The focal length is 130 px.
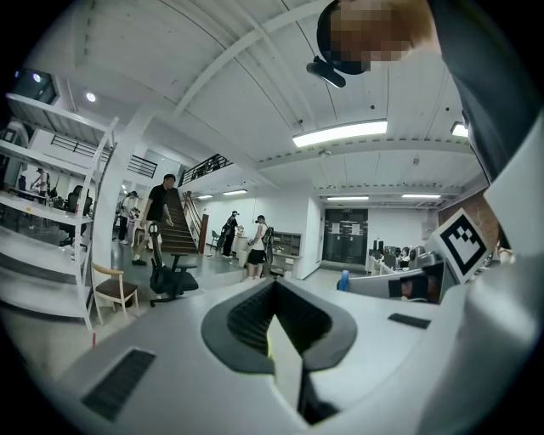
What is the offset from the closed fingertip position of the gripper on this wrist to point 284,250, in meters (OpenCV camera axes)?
(0.316, 0.852, 3.276)

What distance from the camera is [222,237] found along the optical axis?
3.774 meters

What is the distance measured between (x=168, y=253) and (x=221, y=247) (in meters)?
1.555

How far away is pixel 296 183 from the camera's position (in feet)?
12.016

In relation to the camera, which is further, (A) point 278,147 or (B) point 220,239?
(B) point 220,239

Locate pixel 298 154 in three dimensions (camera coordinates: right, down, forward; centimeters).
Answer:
(51.0, -121.0, 230.5)

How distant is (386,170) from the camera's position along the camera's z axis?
2237mm

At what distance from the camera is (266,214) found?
12.933ft

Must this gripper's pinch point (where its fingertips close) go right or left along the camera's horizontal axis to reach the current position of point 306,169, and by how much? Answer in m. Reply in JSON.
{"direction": "right", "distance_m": 0.807}

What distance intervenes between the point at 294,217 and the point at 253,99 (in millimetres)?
2777

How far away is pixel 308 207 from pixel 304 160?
146.2 cm

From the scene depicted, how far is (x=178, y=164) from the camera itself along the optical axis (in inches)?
244.15

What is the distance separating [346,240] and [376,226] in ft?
4.258

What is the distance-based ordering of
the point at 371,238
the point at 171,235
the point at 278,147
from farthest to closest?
the point at 371,238 → the point at 171,235 → the point at 278,147

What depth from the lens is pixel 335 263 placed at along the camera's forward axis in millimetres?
4706

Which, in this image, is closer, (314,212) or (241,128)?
(241,128)

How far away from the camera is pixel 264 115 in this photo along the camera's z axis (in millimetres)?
1557

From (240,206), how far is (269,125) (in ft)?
10.575

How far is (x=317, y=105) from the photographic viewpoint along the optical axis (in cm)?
127.3

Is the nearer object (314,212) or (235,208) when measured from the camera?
(314,212)

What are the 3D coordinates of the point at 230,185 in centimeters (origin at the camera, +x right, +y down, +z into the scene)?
(-151.4, -113.9, 449.1)

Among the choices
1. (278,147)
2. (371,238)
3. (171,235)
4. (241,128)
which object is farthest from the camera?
(371,238)

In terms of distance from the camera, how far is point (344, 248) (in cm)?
465.5

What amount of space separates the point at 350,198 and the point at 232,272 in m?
3.526

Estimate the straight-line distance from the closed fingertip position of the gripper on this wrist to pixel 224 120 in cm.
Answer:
231.0

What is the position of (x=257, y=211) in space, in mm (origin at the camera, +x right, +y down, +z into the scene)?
(-495, -184, 4152)

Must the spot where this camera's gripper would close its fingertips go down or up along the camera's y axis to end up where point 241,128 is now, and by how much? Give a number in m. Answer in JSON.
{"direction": "up", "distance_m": 1.496}
